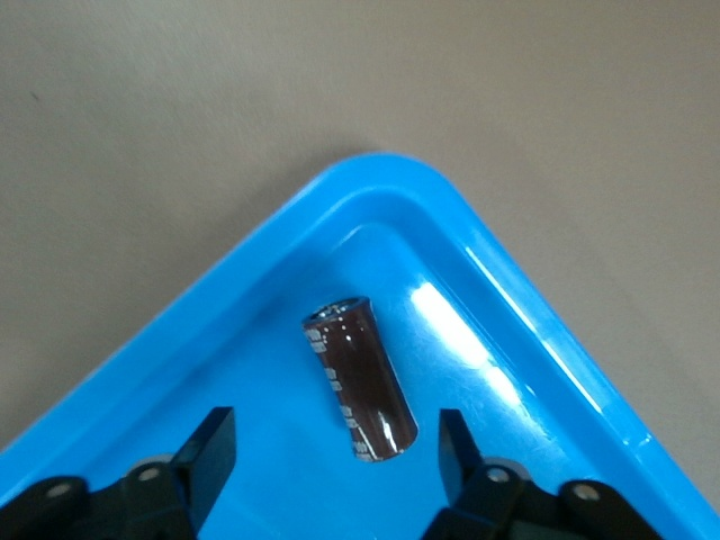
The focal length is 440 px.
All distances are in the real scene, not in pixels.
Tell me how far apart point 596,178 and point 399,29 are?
4.36 inches

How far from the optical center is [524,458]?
0.21 m

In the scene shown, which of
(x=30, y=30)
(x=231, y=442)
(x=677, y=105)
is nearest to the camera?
(x=231, y=442)

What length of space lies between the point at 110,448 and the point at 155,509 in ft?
0.37

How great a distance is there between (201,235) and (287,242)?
0.05 metres

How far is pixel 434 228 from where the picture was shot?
0.17 metres

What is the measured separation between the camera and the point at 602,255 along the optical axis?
0.667 ft

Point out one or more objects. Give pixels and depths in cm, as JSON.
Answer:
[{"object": "dark brown capacitor", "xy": [360, 377], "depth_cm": 16.6}, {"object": "blue tray", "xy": [371, 190], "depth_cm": 15.9}]

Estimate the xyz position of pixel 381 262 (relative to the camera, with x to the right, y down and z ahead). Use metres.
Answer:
(0.008, -0.005, 0.190)

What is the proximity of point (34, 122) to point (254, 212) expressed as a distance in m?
0.10

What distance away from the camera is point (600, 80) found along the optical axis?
0.20 m

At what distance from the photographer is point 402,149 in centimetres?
19.0

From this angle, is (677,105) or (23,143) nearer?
(23,143)

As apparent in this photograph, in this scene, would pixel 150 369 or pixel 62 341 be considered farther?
pixel 62 341

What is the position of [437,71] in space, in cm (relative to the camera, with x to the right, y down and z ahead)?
(3.2, -8.8, 18.8)

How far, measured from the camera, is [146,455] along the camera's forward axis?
188 millimetres

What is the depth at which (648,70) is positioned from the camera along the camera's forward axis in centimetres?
19.6

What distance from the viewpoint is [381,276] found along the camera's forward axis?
0.627ft
